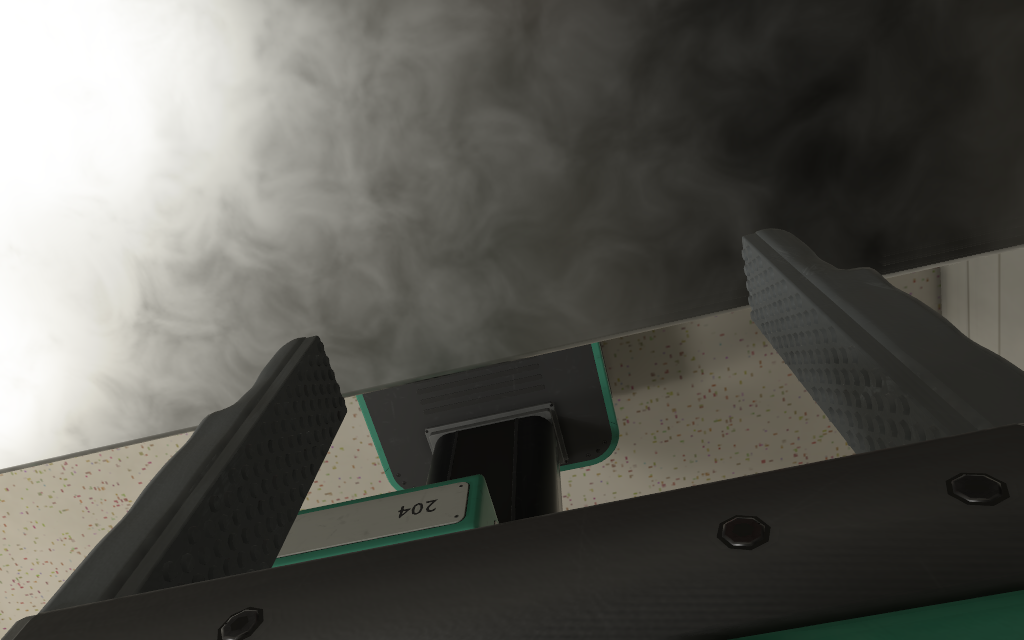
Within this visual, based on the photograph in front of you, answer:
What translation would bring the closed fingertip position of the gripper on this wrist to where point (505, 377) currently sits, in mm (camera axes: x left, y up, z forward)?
(18, -104, 1116)

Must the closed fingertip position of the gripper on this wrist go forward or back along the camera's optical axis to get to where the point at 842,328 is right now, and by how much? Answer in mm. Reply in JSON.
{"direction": "back", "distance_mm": 66}

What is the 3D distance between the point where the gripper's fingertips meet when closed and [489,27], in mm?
376

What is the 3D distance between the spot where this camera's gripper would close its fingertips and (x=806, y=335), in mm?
71

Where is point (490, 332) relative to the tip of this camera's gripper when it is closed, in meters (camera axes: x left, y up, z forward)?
(0.023, -0.008, 0.401)

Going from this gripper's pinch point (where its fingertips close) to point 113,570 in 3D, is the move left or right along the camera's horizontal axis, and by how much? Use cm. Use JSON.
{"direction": "left", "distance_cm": 6.5}

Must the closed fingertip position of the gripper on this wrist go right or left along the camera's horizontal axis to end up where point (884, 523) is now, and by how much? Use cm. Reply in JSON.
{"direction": "right", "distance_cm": 2.7}

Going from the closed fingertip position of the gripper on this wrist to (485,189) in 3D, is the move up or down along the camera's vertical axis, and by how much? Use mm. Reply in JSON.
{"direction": "up", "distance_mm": 102}

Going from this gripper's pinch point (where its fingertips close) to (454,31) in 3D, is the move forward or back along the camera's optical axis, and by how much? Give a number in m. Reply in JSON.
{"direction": "forward", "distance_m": 0.314}

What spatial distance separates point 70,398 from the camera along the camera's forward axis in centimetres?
62.0

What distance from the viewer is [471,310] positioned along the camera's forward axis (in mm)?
579

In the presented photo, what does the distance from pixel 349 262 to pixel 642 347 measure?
3.518 feet

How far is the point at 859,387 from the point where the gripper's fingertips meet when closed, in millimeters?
87

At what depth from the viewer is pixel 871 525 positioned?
0.06 m

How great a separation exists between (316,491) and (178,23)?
138.4cm

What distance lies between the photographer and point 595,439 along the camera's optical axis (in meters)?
1.35

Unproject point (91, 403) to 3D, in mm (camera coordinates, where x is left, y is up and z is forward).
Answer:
(369, -73, 621)

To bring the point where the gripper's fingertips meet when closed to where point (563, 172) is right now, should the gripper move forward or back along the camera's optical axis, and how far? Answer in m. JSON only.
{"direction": "forward", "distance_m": 0.350}

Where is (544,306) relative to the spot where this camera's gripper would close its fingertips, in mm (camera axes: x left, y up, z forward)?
(-21, 13, 391)

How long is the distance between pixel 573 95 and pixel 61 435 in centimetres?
53.6
